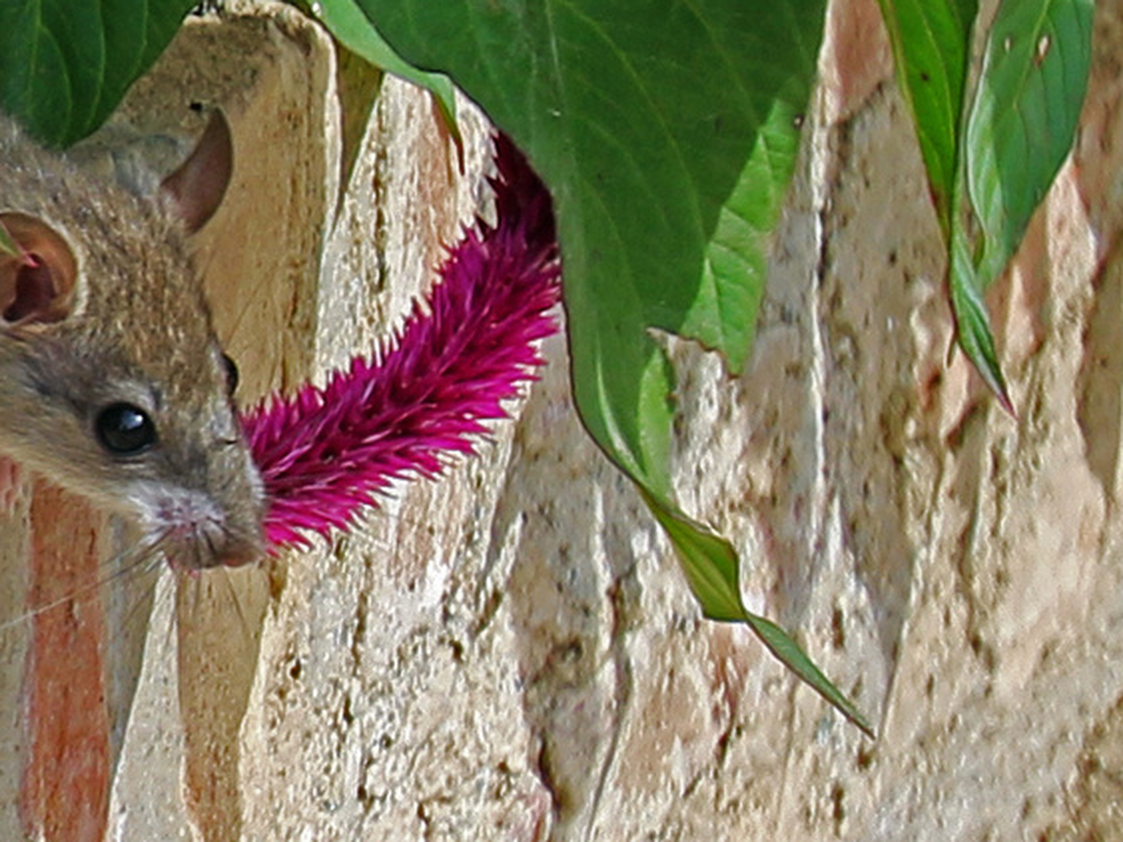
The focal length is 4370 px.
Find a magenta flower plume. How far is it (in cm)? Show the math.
Location: (419, 374)
Opposite edges: (266, 545), (551, 202)
Size in pixels = √((551 - 266)² + (545 - 202)²) = 446 px
Physical size ≈ 5.4 cm
Distance = focal length · physical size / size in pixels = 4370 · 5.4 / 446 = 52.9 cm
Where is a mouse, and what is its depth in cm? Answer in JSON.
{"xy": [0, 318], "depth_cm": 61.9}
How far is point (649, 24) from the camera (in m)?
0.478
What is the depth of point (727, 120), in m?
0.474
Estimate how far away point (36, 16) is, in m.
0.517
